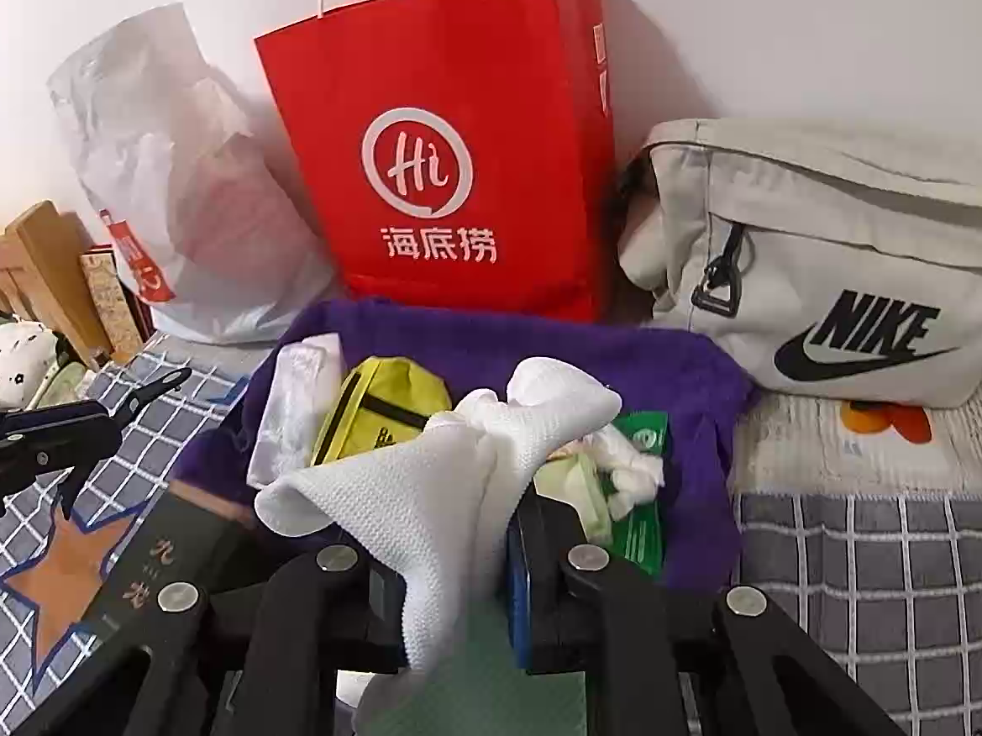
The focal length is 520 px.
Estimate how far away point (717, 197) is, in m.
0.29
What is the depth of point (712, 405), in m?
0.29
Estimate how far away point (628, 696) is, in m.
0.05
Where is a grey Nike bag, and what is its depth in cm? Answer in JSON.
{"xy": [855, 265], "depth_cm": 24.7}
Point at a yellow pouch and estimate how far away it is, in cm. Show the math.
Position in the image: (389, 397)
Edges: (327, 416), (443, 383)
Apparent size = √((443 - 327)² + (416 - 383)²) = 121 px
Real size ≈ 7.7 cm
Depth = focal length · real size / apparent size = 520 · 7.7 / 121 = 33.1 cm
